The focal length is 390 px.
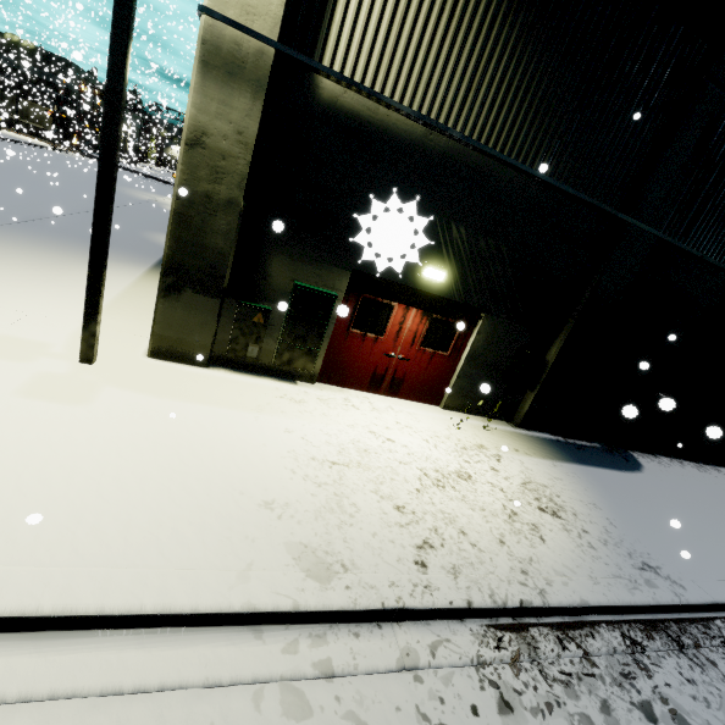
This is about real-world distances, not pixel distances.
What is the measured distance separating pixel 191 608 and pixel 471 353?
692cm

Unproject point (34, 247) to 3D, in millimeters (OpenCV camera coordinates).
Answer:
(-8355, -2924, 9831)

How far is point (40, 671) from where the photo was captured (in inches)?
96.5

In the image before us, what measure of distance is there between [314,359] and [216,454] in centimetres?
295

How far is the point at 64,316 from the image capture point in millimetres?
6812

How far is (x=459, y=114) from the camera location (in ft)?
21.3

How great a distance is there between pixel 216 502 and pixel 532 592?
3616 millimetres

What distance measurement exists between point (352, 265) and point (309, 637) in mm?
5525

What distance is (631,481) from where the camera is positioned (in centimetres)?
864

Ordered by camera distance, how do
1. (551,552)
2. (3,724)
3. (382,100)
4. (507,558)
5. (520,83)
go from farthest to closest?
(520,83)
(382,100)
(551,552)
(507,558)
(3,724)

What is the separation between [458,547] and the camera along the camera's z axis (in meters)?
4.68

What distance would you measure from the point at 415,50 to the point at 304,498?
21.7 feet

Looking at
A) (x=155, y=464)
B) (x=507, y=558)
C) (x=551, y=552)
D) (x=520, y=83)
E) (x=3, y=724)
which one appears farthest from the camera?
(x=520, y=83)

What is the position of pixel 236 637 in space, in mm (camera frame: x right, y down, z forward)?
(-1013, 2210, 3063)

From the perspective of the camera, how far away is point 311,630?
3331 mm

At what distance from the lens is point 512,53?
6.35m

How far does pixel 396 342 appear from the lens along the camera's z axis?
7.98 meters

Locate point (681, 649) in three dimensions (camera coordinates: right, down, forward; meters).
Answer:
(3.87, 3.49, 4.75)

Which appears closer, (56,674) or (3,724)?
(3,724)

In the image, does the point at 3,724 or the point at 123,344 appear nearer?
the point at 3,724

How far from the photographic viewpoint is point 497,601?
13.3 feet

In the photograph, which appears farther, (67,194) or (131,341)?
(67,194)

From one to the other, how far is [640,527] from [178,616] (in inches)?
288
